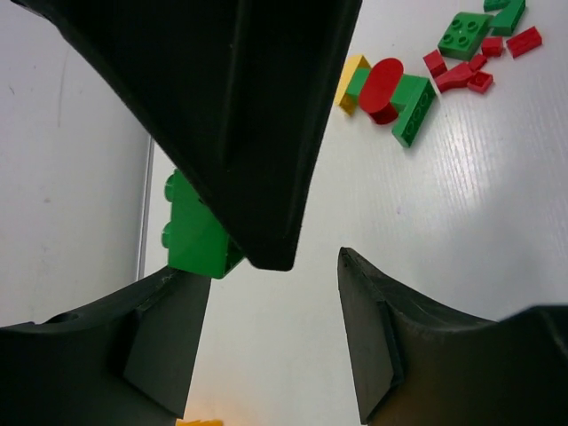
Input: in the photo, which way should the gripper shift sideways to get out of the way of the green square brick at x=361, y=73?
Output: left
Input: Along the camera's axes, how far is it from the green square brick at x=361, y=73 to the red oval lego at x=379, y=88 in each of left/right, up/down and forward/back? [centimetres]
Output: right 1.5; down 2.3; back 1.7
